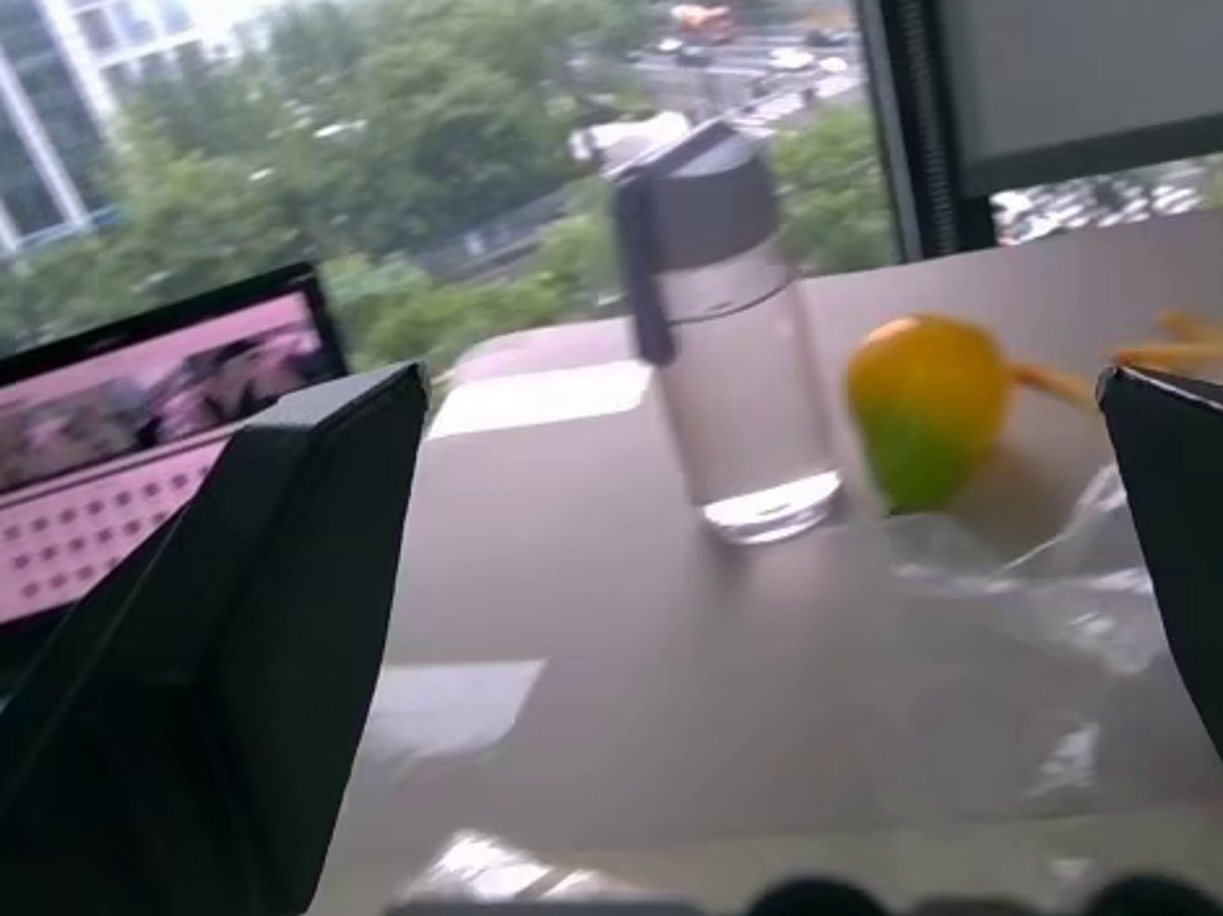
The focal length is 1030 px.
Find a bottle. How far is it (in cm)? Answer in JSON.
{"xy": [714, 297], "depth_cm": 38.9}
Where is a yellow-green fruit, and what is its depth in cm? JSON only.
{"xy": [927, 386], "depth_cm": 40.8}
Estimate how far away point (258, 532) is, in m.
0.069
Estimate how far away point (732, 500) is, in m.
0.412
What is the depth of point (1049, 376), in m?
0.459
